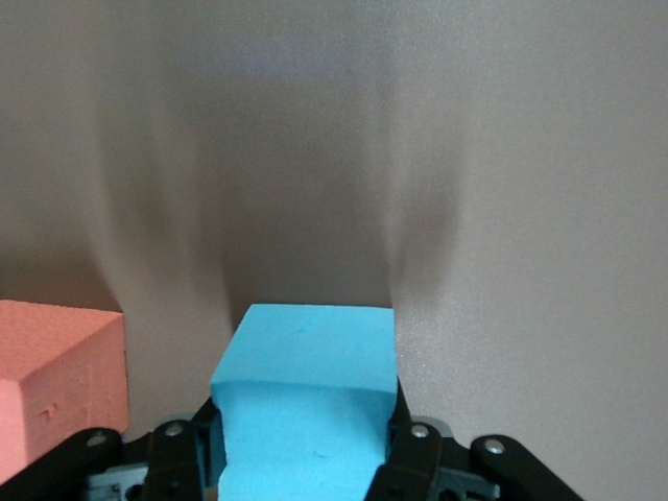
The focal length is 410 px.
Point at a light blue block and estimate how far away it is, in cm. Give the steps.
Location: (305, 378)
Edge pixels: (215, 402), (395, 402)
Span in the image = 395 − 215 = 180 px
Physical span ≈ 5.5 cm
Distance from the camera = focal length × physical span ÷ span in the image = 410 × 5.5 ÷ 180 = 12.5 cm
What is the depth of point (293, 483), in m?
0.130
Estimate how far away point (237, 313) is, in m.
0.180
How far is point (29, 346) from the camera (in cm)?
15.0
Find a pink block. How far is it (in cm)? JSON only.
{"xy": [64, 380], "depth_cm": 14.9}
